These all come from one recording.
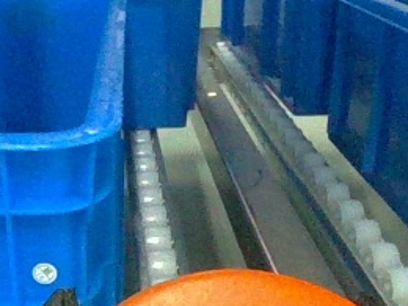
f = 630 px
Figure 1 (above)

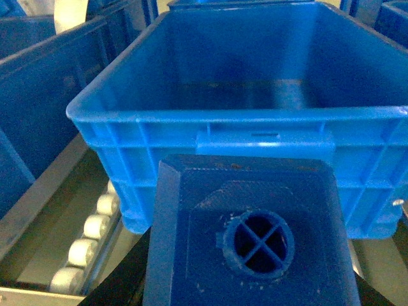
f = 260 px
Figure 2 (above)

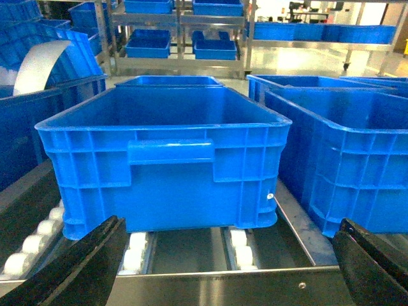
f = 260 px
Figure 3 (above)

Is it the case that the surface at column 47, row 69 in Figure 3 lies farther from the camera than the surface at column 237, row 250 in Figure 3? Yes.
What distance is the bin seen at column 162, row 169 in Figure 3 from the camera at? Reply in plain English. Judging by eye, the bin seen at column 162, row 169 in Figure 3 is 32.6 centimeters from the camera.
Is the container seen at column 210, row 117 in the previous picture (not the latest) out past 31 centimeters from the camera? No.
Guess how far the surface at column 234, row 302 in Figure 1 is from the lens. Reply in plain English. The surface at column 234, row 302 in Figure 1 lies at roughly 6.8 centimeters from the camera.
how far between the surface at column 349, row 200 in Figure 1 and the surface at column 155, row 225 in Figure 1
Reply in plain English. The vector from the surface at column 349, row 200 in Figure 1 to the surface at column 155, row 225 in Figure 1 has a length of 18.9 centimeters.
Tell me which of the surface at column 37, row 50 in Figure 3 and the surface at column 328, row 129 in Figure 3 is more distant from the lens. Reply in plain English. Of the pair the surface at column 37, row 50 in Figure 3 and the surface at column 328, row 129 in Figure 3, the one farther out is the surface at column 37, row 50 in Figure 3.
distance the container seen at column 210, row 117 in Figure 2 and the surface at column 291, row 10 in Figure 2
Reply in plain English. The segment joining the container seen at column 210, row 117 in Figure 2 and the surface at column 291, row 10 in Figure 2 has a length of 44.6 centimeters.
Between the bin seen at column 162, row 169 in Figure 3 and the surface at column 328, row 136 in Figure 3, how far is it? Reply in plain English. distance from the surface at column 328, row 136 in Figure 3 to the bin seen at column 162, row 169 in Figure 3 is roughly 22.2 centimeters
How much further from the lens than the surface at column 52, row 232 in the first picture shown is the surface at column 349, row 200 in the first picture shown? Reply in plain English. The front-to-back separation from the surface at column 52, row 232 in the first picture shown back to the surface at column 349, row 200 in the first picture shown is 35.6 centimeters.
